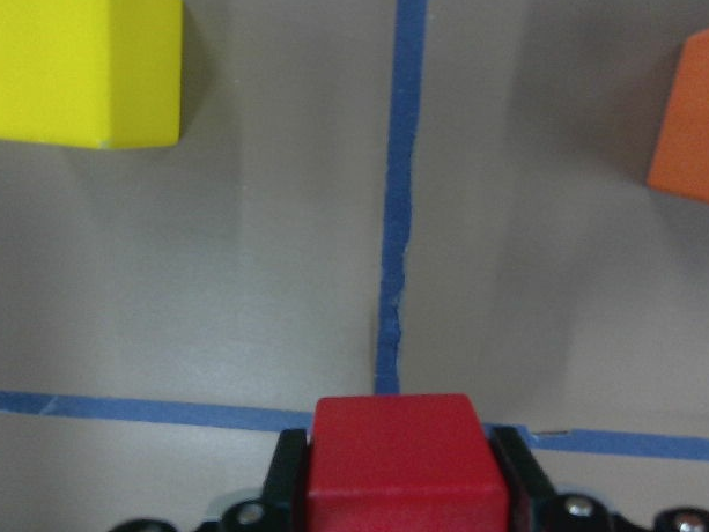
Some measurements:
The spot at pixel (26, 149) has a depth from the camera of 196 mm.
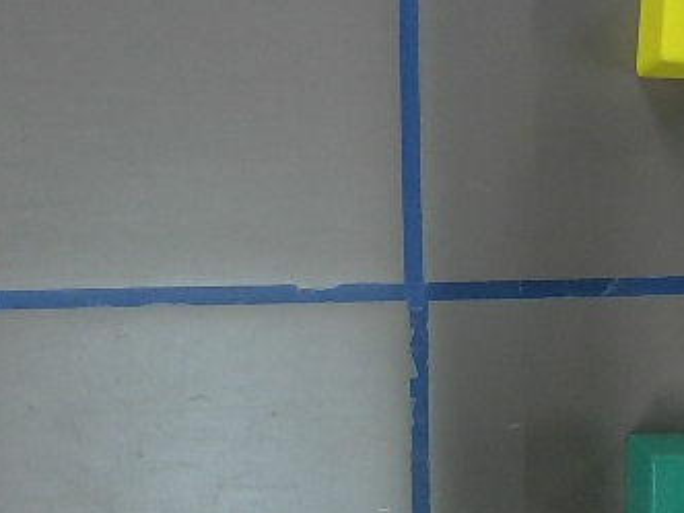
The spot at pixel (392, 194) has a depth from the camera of 503 mm.
